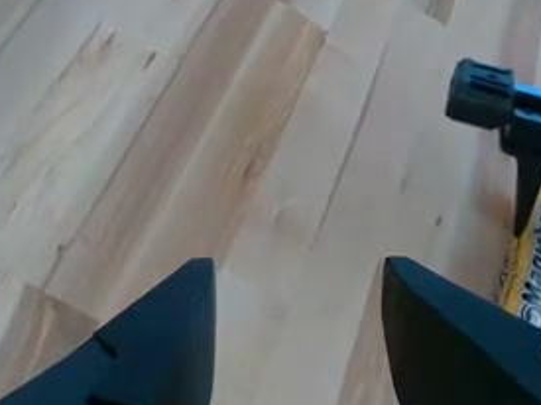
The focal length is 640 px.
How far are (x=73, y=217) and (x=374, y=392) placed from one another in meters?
0.191

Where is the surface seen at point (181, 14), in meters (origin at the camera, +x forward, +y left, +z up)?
(0.413, 0.058, 0.124)

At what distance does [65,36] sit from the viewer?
0.370 metres

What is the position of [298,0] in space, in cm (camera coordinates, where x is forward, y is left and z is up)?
(46.2, -2.0, 14.8)

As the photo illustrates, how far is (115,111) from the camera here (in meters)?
0.363

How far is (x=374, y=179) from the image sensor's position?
424mm

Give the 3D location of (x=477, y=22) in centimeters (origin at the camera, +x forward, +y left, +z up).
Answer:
(54.3, -17.5, 15.3)

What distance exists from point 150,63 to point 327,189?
0.135 meters

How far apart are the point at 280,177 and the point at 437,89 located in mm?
168

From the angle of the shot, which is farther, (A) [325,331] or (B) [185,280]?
(A) [325,331]

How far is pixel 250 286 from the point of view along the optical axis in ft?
1.165

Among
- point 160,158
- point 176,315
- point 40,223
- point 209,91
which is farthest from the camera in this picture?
point 209,91

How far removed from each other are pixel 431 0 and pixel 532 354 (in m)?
0.502

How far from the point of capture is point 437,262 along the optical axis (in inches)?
16.50

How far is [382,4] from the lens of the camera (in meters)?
0.499

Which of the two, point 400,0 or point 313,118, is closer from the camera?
point 313,118

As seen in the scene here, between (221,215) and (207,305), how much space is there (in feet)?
0.905

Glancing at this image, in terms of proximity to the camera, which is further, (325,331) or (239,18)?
(239,18)

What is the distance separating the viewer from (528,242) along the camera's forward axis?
16.46 inches

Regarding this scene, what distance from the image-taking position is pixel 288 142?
40.7 cm

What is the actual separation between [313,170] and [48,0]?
0.635 feet

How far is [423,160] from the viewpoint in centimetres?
45.0

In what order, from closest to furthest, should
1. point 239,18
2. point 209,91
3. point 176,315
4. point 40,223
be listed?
point 176,315 → point 40,223 → point 209,91 → point 239,18
